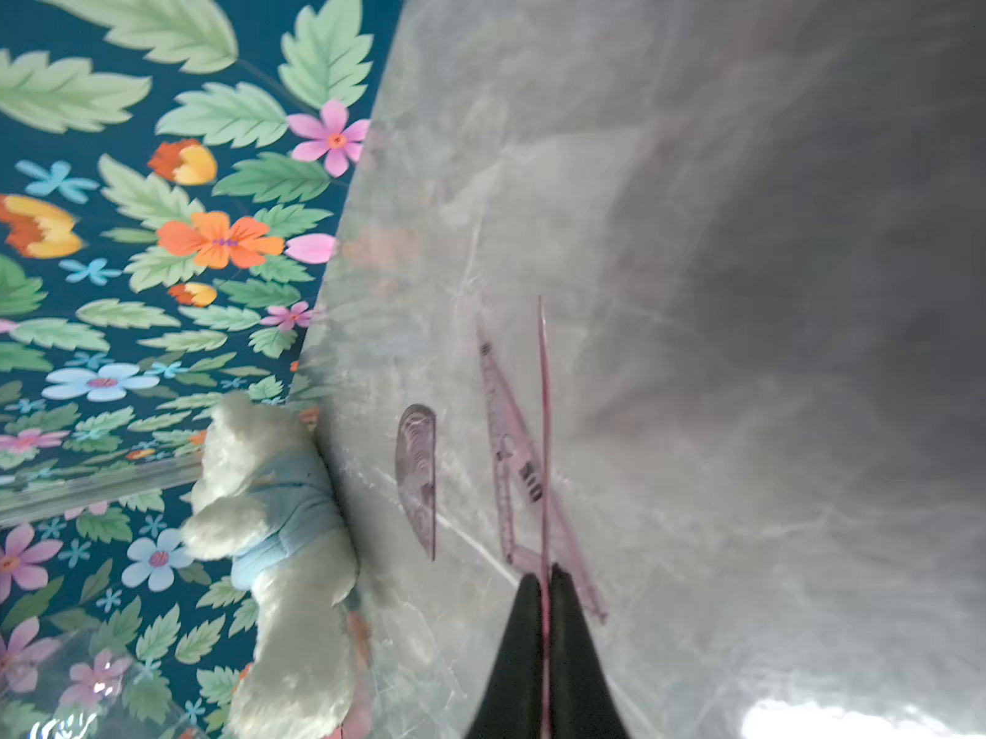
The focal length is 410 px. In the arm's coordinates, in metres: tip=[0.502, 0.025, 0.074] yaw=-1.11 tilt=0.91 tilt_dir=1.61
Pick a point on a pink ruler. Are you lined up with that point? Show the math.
Pink ruler: pixel (518, 468)
Spot straight below the gripper: (679, 511)
Offset right in the picture ≈ -0.081 m
Offset up in the picture ≈ -0.011 m (measured in the arm's xy plane; from this camera angle, the point appears above the landing spot)
Picture right, in the arm's axes = (cos(yaw), sin(yaw)) = (cos(-1.11), sin(-1.11)) = (0.445, -0.896)
Picture up, in the arm's axes = (-sin(yaw), cos(yaw)) = (0.896, 0.445)
Move = offset right * picture right + offset up * picture up = -0.081 * (0.445, -0.896) + (-0.011) * (0.896, 0.445) = (-0.046, 0.068) m
New position = tip + move = (0.502, 0.025) + (-0.046, 0.068) = (0.456, 0.093) m
Length of the move = sqrt((-0.046)^2 + 0.068^2) = 0.082 m
Lined up (within 0.02 m)? 0.082 >= 0.02, so no
